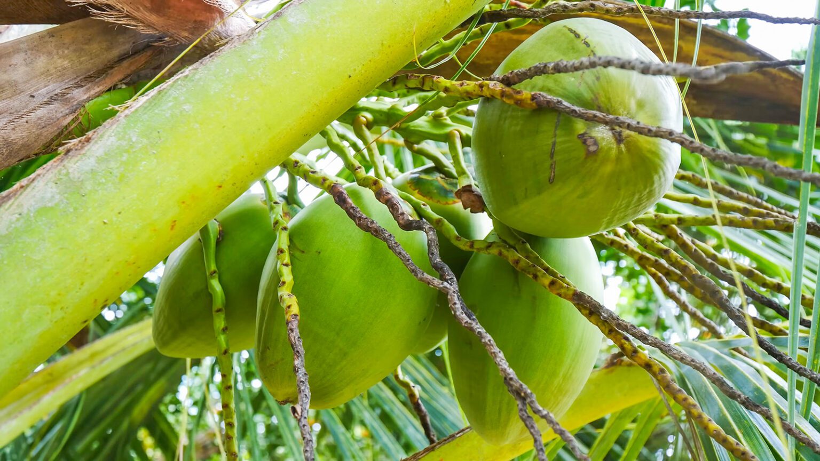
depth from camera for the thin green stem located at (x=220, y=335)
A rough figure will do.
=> 111 cm
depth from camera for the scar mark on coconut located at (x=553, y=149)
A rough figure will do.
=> 99 cm
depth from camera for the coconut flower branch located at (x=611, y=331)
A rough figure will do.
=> 95 cm
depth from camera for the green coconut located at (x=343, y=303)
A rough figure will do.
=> 110 cm
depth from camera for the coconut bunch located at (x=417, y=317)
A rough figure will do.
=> 114 cm
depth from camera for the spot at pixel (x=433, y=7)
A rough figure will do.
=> 89 cm
